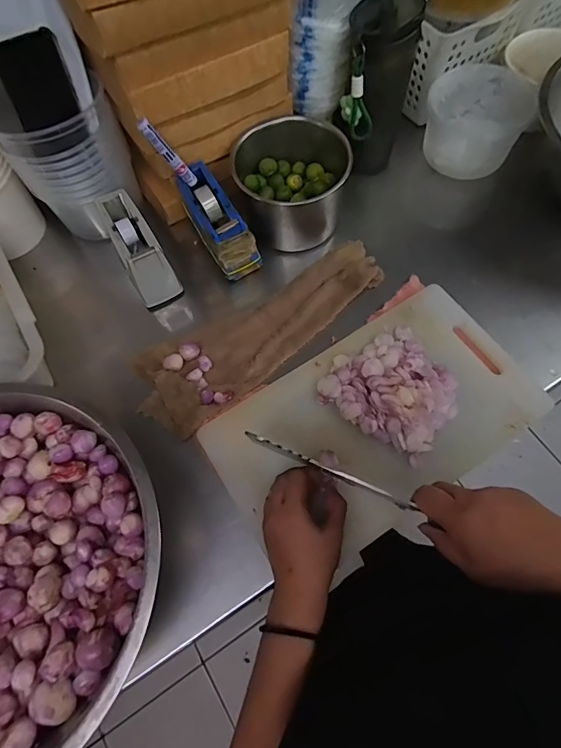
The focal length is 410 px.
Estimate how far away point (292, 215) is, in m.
0.529
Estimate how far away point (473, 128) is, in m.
0.579
